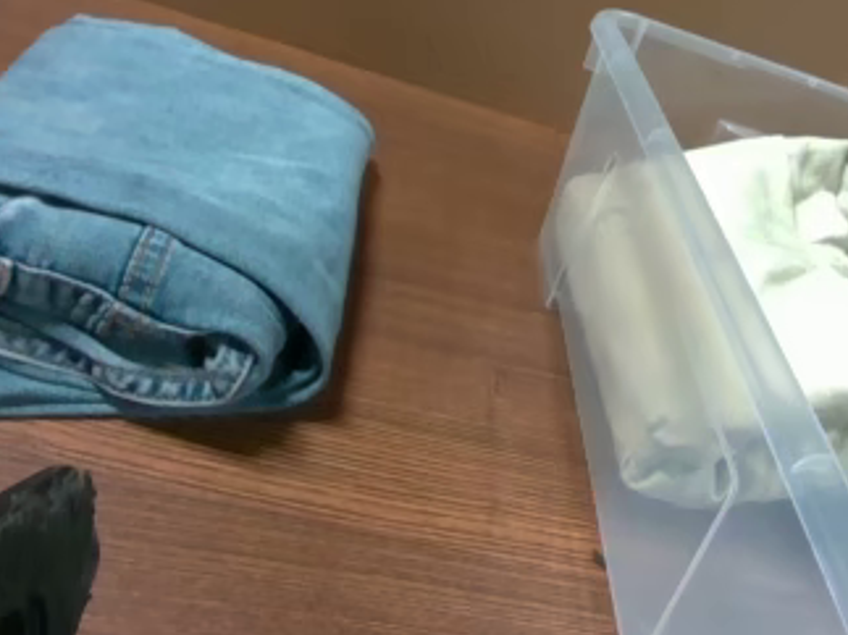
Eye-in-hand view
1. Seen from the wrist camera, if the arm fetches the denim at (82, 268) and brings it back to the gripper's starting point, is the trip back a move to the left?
No
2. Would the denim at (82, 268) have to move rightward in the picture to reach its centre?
Yes
